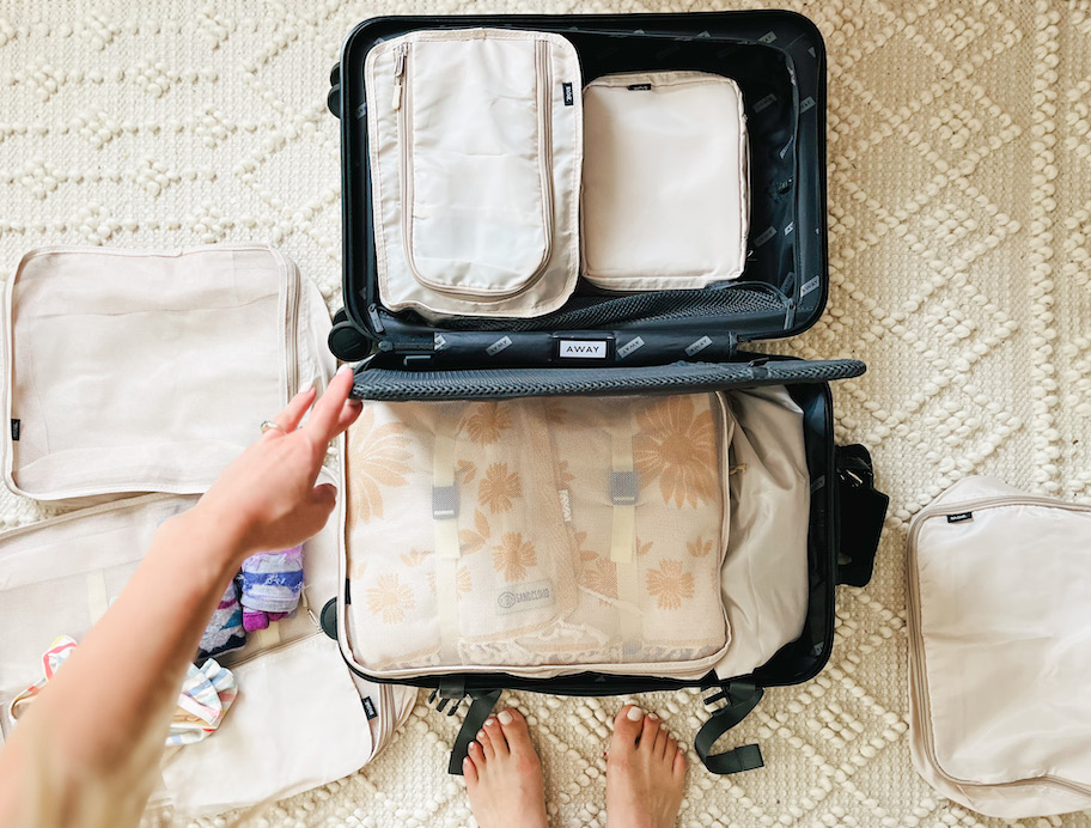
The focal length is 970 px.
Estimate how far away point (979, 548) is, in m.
1.146
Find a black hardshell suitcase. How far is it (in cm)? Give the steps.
Position in the image: (646, 322)
Edge pixels: (586, 17), (730, 771)
Apparent size = sqrt((730 - 586)^2 + (771 - 17)^2) = 768 px
Real size ≈ 84.0 cm
Distance from the camera = focal length * real size / apparent size = 970 * 84.0 / 768 = 106.1 cm
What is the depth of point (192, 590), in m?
0.728
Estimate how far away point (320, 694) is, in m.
1.191
